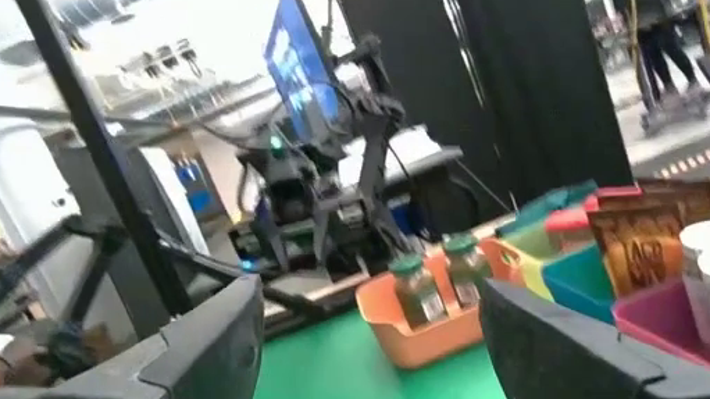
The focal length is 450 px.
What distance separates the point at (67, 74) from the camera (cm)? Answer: around 72.3 centimetres
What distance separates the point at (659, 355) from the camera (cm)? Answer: around 6.8 centimetres
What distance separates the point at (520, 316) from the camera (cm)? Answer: around 8.8 centimetres
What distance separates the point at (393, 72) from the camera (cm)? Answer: around 234.0 centimetres
